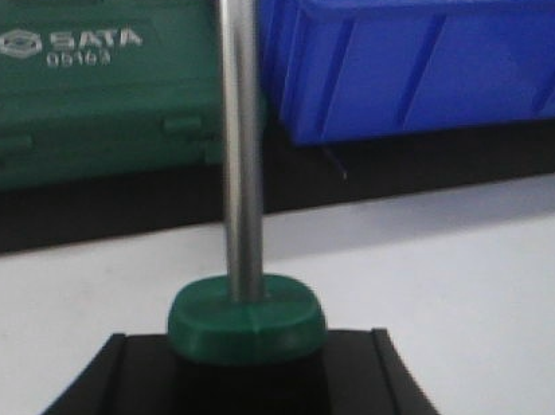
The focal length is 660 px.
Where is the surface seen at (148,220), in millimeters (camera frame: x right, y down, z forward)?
(-127, 13, 650)

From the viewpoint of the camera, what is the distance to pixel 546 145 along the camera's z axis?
0.833 meters

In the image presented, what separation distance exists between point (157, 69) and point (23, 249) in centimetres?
21.6

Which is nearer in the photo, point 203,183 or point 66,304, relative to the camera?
point 66,304

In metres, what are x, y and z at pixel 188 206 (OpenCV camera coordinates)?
(-0.090, -0.001, 0.667)

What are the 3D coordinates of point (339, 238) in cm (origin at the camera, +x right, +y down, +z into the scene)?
(6.4, 3.2, 69.2)

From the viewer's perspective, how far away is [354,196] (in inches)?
28.84

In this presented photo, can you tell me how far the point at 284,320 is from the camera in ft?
0.335

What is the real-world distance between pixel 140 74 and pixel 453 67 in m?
0.328

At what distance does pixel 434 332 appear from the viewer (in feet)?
2.048

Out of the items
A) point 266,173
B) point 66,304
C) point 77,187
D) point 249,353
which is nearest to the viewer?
point 249,353

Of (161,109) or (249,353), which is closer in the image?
(249,353)

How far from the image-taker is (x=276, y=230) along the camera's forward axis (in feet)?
2.247

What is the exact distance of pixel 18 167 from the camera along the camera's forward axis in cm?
58.4

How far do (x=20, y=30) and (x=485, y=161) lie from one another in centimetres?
53.6

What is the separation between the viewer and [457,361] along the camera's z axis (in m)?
0.605

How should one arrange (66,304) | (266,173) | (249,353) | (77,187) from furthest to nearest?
(266,173)
(77,187)
(66,304)
(249,353)

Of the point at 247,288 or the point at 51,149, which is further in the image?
the point at 51,149

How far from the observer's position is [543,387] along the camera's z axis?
0.600m

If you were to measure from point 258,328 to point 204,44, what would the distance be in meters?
0.632

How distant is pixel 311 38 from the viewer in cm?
62.9

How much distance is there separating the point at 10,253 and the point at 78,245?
6.1 centimetres

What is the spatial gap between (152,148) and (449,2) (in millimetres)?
313
